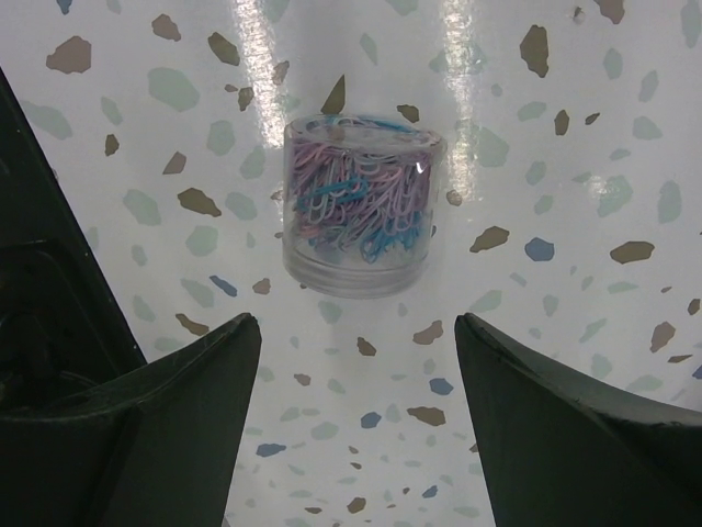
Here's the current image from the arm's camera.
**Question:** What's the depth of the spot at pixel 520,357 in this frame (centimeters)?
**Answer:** 10.0 centimeters.

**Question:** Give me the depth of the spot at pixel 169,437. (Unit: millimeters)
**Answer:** Estimated at 82 millimeters.

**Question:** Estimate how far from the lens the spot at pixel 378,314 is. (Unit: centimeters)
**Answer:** 23.2 centimeters.

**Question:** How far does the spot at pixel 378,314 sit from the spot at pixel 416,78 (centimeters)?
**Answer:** Roughly 11.8 centimeters.

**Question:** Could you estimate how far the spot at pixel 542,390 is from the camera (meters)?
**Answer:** I'd say 0.081 meters.

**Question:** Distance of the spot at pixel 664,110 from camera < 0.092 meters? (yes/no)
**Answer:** No

